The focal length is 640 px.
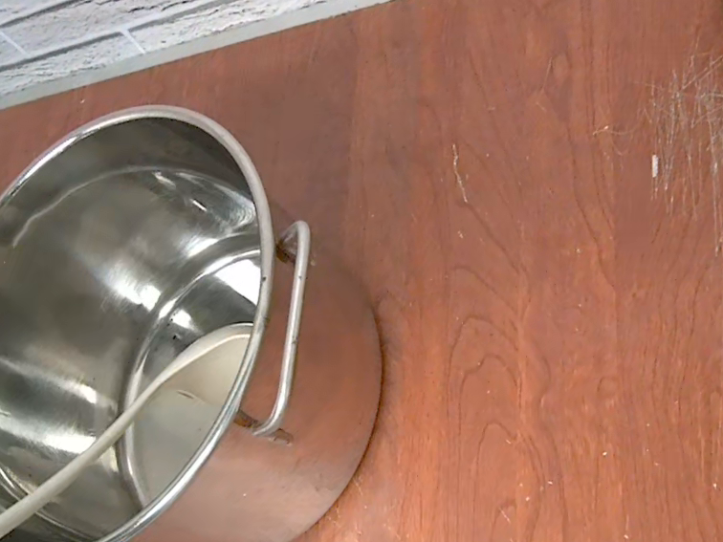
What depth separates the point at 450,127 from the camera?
53.7cm

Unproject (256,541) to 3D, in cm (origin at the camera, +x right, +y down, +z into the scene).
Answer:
(-6.7, 16.4, 40.5)

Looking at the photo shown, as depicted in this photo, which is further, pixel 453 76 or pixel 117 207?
pixel 453 76

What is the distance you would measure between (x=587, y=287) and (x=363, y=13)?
1.107 ft

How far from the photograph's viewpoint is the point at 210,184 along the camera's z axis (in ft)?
1.61

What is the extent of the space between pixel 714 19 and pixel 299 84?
348mm

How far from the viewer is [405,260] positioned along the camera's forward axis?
0.50m

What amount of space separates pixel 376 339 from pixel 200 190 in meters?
0.17

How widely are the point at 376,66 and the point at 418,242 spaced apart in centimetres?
17.5

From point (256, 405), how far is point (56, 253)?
251mm

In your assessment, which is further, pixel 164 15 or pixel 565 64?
pixel 164 15

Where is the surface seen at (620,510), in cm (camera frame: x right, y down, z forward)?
(15.8, 13.7, 36.9)

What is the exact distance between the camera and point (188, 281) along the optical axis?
55.8 centimetres

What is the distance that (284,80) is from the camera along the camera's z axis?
63.9 cm

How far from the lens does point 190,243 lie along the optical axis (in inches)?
21.32

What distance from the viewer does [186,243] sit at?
541mm

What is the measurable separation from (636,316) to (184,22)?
55.4 cm

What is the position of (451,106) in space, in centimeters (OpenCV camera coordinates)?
(7.6, -12.3, 54.5)

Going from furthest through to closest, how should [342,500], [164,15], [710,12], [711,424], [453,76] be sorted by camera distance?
1. [164,15]
2. [453,76]
3. [710,12]
4. [342,500]
5. [711,424]

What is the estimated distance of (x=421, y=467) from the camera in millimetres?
433

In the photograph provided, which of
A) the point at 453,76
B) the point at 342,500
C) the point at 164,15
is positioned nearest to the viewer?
the point at 342,500

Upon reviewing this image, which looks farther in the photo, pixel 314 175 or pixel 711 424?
pixel 314 175

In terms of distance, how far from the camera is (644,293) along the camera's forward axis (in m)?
0.41
